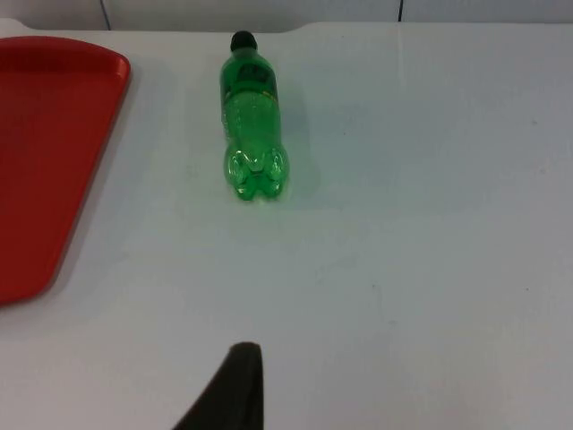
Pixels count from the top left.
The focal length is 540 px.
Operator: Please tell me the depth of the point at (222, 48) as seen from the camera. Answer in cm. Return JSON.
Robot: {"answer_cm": 69.7}
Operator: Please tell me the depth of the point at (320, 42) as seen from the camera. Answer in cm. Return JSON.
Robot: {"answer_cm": 70.0}
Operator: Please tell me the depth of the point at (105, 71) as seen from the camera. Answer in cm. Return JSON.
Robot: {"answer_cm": 66.1}
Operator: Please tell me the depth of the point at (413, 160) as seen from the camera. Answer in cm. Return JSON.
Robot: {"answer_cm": 55.3}
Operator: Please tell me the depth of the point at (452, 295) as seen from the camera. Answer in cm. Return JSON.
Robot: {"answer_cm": 44.9}
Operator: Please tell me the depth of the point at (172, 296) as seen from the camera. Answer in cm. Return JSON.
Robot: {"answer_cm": 45.8}
